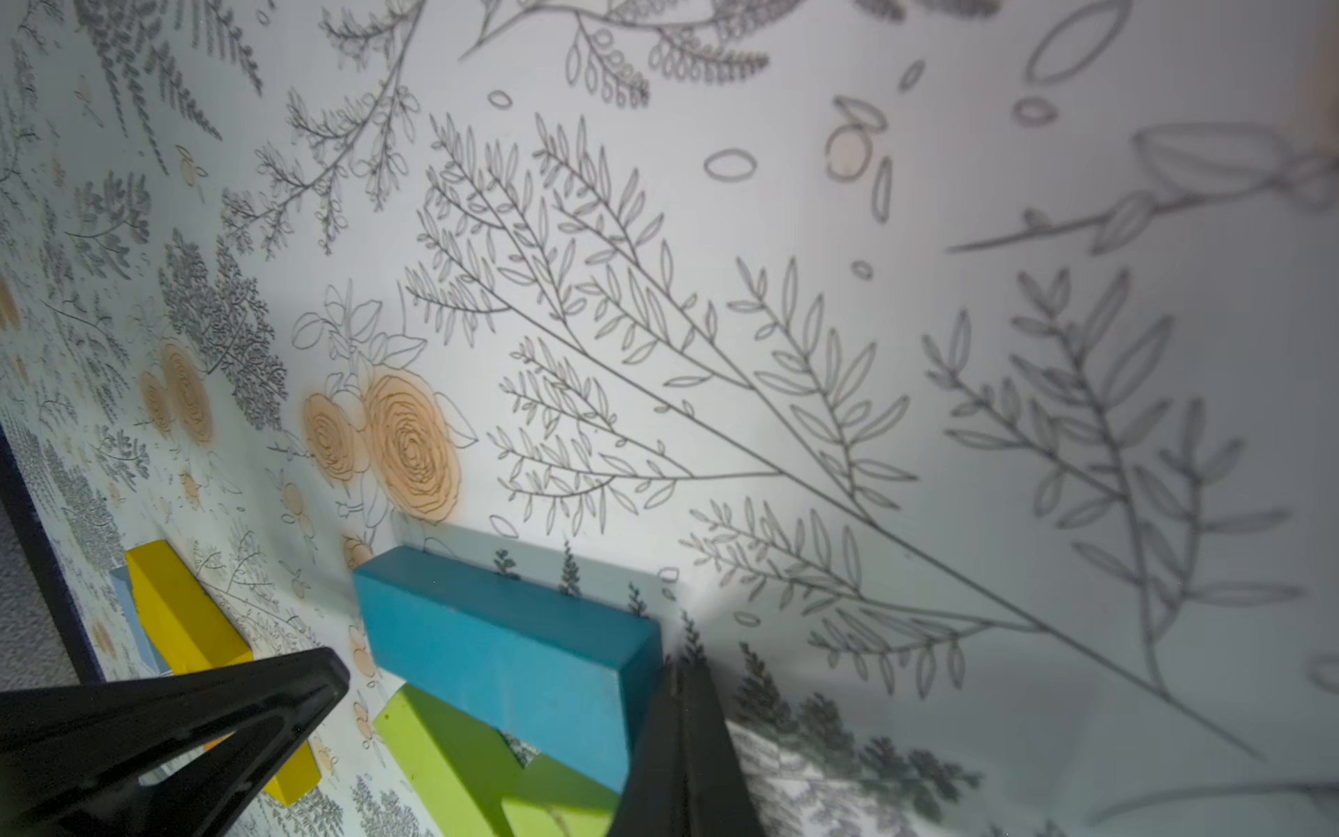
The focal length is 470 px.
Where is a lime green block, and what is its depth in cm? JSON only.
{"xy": [457, 762], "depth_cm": 12.5}
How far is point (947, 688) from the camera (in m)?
0.072
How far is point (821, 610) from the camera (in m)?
0.079
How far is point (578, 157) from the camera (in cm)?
8.0
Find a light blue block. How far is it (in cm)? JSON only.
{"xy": [546, 664], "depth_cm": 9.5}
